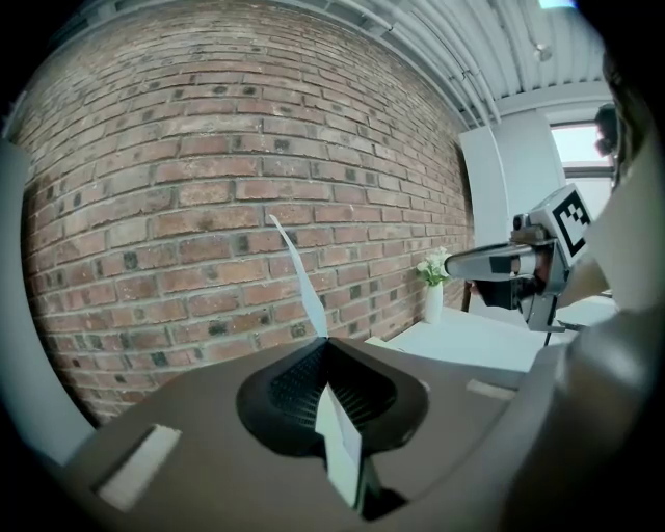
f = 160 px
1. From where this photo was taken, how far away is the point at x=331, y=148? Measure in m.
0.384 metres
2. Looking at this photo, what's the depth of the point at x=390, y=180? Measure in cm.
50.6 centimetres
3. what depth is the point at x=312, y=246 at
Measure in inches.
15.2 inches
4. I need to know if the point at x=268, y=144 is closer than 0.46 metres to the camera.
Yep
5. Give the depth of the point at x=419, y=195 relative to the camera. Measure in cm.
60.5 centimetres
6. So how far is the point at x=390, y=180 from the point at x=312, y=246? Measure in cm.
38.7 centimetres
